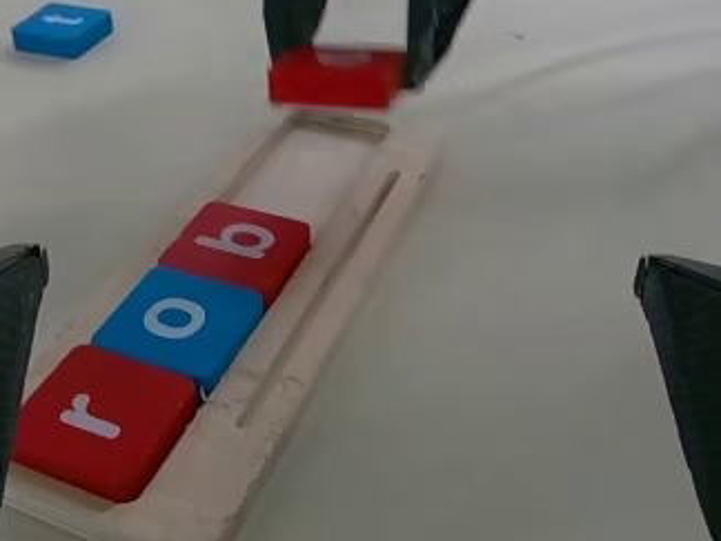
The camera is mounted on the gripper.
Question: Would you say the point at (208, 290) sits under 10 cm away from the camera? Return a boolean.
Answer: false

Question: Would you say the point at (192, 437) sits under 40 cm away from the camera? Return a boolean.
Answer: true

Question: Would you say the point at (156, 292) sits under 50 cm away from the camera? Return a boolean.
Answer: true

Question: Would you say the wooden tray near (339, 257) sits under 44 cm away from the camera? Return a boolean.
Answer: true

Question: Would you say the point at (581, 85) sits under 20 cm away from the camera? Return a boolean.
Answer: false

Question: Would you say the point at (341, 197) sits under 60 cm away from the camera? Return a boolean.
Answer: true

